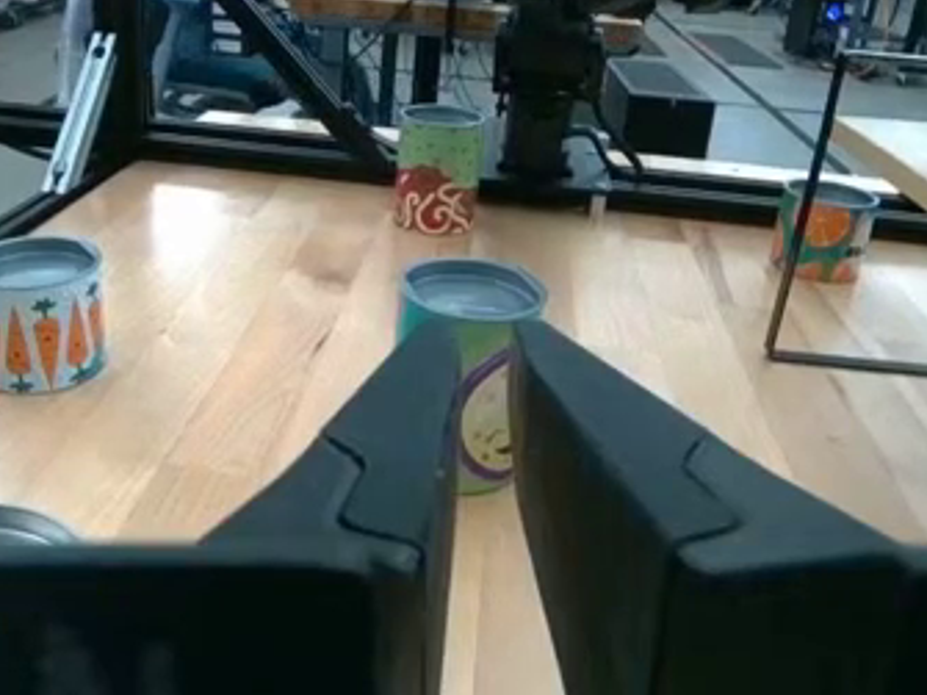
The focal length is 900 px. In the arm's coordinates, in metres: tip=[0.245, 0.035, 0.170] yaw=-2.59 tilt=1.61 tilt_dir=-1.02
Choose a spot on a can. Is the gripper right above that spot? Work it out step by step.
Can: pixel (29, 275)
Spot straight below the gripper: below the picture
Error right in the picture ~ -0.188 m
Error up in the picture ~ 0.311 m
Picture right, in the arm's axes = (cos(yaw), sin(yaw)) = (cos(-2.59), sin(-2.59)) = (-0.852, -0.524)
Picture up, in the arm's axes = (-sin(yaw), cos(yaw)) = (0.524, -0.852)
Move = error right * picture right + error up * picture up = -0.188 * (-0.852, -0.524) + 0.311 * (0.524, -0.852) = (0.323, -0.166) m
Goal = tip + move = (0.245, 0.035) + (0.323, -0.166) = (0.568, -0.131) m
Length of the move = sqrt(0.323**2 + (-0.166)**2) = 0.363 m
Lined up (within 0.02 m)? 0.363 >= 0.02, so no
